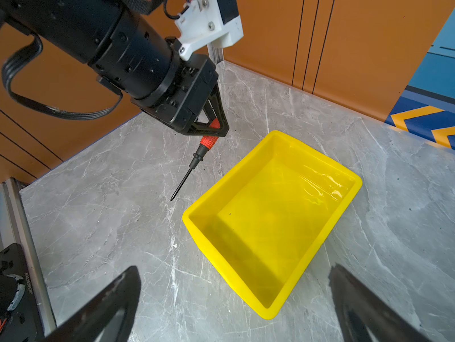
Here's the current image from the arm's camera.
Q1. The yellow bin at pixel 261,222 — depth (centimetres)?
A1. I'd estimate 35.6 cm.

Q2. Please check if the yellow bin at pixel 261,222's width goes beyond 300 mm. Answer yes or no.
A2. no

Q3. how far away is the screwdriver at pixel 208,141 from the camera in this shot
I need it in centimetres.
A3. It's 25.5 cm away.

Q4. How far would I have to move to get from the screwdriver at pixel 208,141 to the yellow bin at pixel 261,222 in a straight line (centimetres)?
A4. Close to 18.5 cm.

